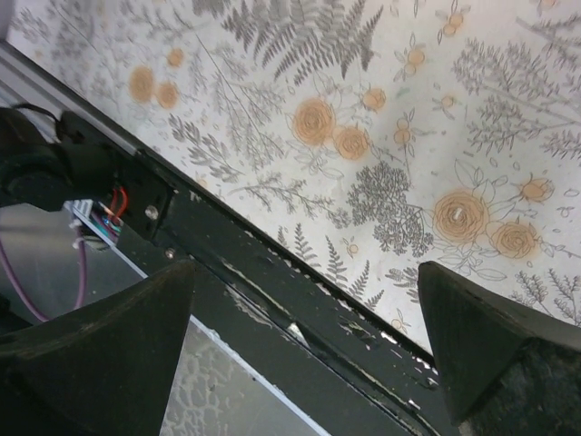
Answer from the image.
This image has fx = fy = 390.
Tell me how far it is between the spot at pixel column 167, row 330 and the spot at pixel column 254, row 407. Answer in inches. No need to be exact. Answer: around 13 inches
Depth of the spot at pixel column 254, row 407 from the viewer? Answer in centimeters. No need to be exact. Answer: around 41 centimeters
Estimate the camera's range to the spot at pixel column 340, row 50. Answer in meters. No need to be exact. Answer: around 0.33 meters
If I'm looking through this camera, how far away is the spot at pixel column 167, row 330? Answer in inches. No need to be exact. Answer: around 5 inches
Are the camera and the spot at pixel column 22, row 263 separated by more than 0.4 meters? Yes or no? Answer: yes
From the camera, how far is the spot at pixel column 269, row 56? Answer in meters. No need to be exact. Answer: around 0.36 meters
